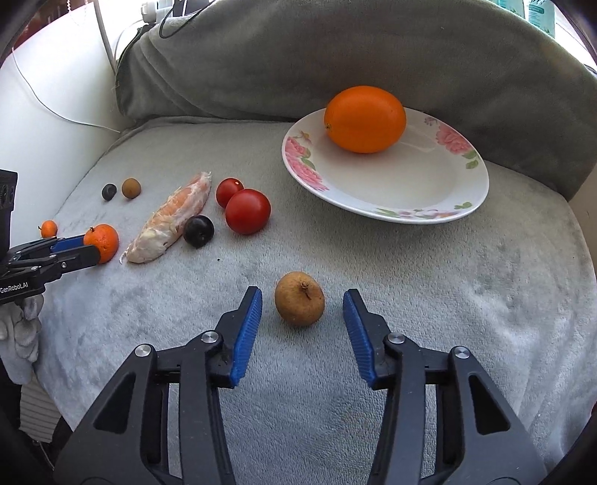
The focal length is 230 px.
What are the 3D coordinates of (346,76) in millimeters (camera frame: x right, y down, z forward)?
(49, -169, 198)

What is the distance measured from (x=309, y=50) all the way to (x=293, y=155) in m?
0.126

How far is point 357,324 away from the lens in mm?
91

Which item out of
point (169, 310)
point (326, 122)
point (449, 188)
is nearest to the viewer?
point (169, 310)

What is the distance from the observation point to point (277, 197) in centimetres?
18.7

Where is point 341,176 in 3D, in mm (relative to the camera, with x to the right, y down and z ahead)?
(34, -49, 181)

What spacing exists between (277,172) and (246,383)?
0.568 ft

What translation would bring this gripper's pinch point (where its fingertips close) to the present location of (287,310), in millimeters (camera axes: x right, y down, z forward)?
(-7, 1, -19)

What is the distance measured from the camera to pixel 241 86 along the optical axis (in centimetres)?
24.3

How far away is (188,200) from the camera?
0.560 feet

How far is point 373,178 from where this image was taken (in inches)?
7.14

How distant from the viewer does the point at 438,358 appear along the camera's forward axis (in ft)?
0.209

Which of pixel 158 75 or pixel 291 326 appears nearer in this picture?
pixel 291 326

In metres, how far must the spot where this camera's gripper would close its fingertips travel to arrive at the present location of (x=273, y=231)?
0.058

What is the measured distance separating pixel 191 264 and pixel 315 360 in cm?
11.0

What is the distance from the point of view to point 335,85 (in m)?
0.212

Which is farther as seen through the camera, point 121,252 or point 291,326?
point 121,252

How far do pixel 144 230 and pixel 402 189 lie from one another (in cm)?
21.0

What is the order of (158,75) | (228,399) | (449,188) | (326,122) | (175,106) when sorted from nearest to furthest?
(228,399) < (449,188) < (326,122) < (158,75) < (175,106)

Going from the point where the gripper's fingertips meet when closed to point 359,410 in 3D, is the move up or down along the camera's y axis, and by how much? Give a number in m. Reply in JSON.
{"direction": "down", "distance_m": 0.052}

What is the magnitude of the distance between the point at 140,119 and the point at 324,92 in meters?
0.395

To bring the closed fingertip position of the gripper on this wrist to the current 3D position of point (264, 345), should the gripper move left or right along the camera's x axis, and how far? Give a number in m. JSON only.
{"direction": "left", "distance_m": 0.021}

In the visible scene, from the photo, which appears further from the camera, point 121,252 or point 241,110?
point 241,110

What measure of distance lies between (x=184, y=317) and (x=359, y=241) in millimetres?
128

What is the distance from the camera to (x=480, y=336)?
0.318 ft

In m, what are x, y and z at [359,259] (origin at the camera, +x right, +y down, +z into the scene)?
(0.039, 0.016, 0.144)

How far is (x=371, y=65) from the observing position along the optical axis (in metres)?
0.179
